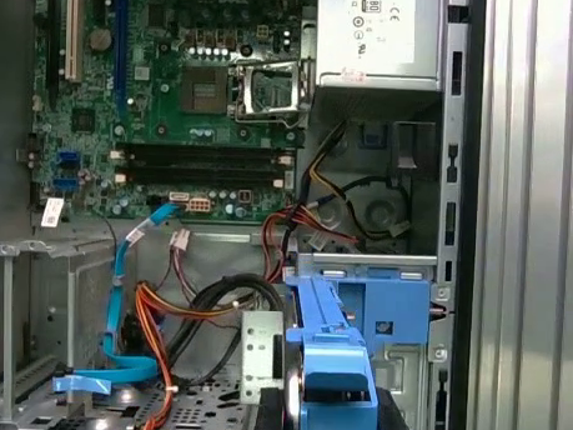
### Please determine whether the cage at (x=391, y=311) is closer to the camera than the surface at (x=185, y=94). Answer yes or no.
yes

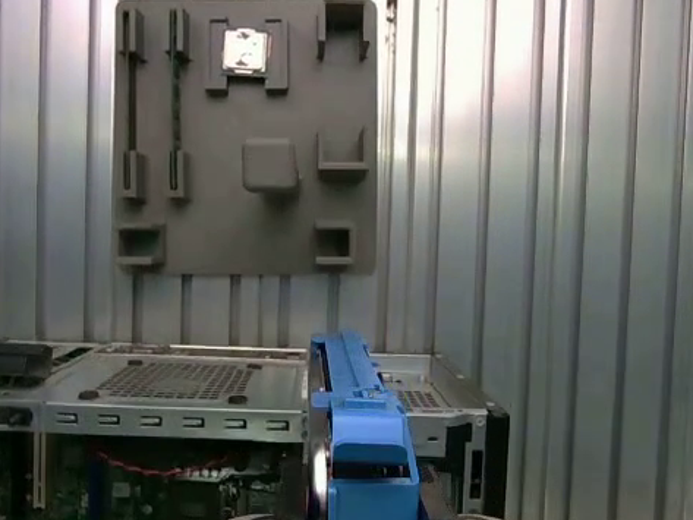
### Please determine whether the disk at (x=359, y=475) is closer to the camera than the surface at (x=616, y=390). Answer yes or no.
yes

